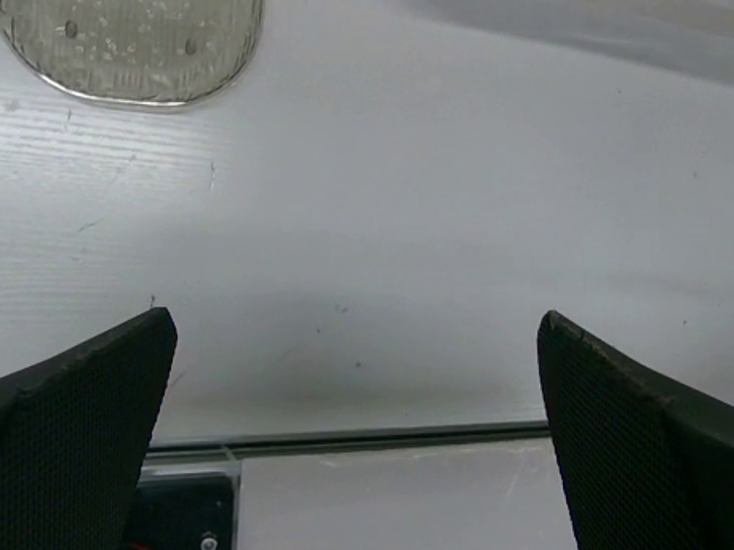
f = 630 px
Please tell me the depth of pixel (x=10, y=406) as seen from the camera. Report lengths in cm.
roughly 8.8 centimeters
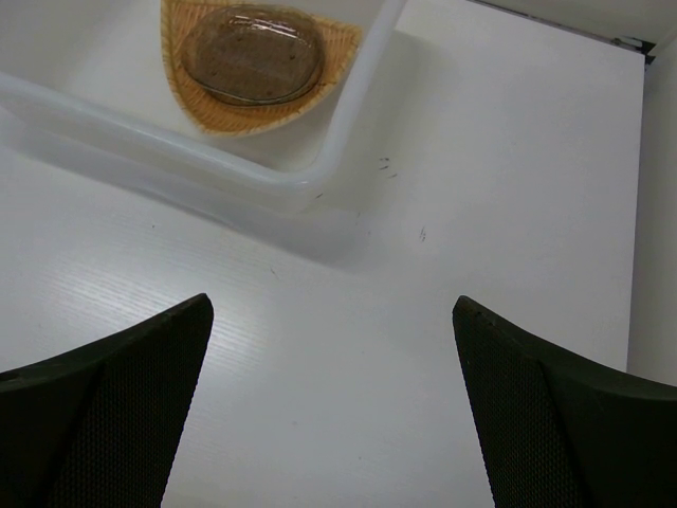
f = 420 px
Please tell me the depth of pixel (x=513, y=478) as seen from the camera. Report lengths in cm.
roughly 9.5 centimeters
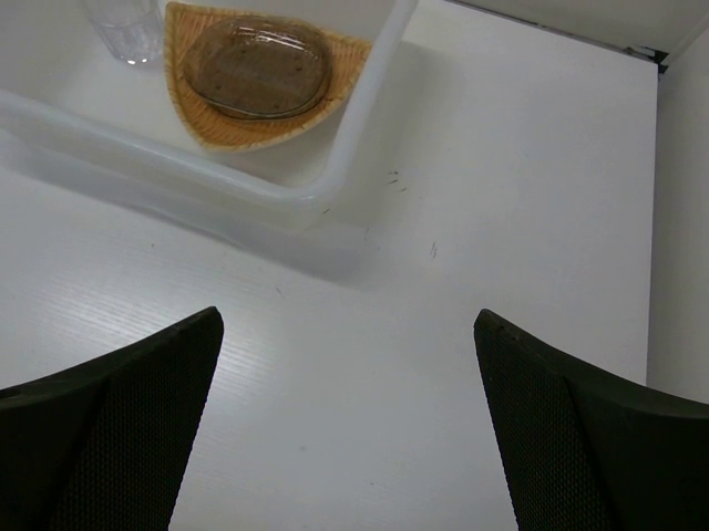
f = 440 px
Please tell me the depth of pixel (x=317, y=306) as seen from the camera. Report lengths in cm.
roughly 41.2 centimeters
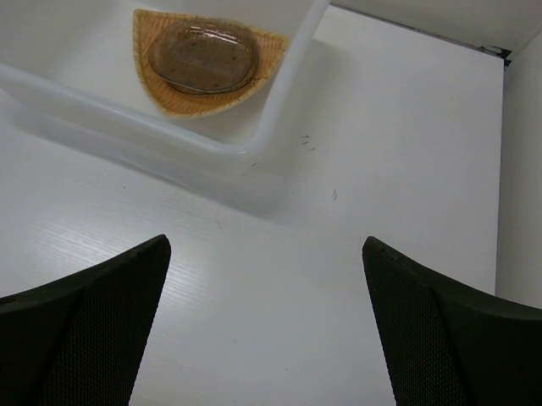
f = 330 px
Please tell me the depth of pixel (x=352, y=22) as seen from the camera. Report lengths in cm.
roughly 58.4 centimeters
